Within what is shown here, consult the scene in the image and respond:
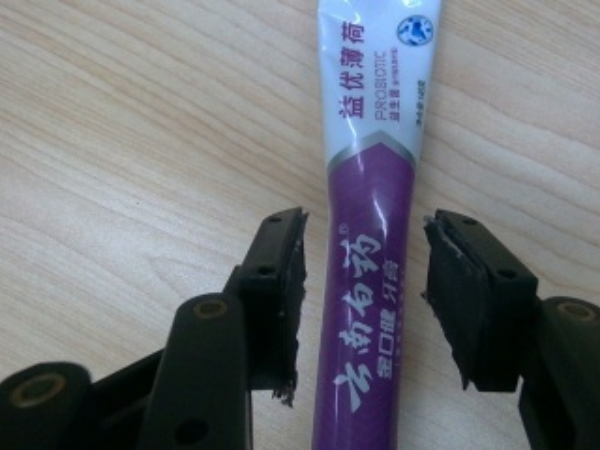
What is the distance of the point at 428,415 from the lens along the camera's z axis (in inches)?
6.02

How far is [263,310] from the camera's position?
2.99 inches

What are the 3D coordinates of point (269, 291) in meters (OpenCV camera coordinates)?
(-0.005, 0.012, 0.075)

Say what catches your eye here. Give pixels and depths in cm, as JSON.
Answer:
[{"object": "toothpaste tube", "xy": [372, 235], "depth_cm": 12.8}, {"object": "wooden table", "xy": [72, 141], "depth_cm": 16.7}]

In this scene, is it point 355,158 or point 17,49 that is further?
point 17,49

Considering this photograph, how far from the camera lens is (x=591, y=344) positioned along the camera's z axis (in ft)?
0.189

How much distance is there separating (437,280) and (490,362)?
0.081ft

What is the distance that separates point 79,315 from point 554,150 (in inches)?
7.69

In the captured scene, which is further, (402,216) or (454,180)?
(454,180)

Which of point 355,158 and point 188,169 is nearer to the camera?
point 355,158

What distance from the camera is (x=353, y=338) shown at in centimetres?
12.6

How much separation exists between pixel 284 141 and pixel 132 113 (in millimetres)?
61

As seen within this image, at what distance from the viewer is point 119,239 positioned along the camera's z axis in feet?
0.543

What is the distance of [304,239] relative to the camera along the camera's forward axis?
0.158m

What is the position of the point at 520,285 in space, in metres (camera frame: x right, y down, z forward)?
(0.039, 0.011, 0.069)

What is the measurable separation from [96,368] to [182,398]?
136 millimetres

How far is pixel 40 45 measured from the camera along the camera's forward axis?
0.168m

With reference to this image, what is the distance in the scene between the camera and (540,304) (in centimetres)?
6.8
